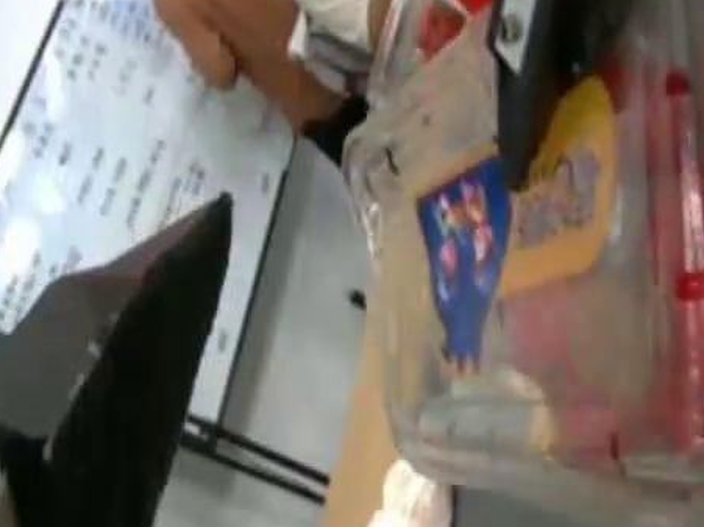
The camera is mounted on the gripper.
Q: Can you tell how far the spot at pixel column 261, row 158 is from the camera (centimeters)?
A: 325.6 centimeters
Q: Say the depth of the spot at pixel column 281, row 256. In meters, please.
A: 3.350 meters
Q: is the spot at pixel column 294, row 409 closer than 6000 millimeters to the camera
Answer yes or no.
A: Yes
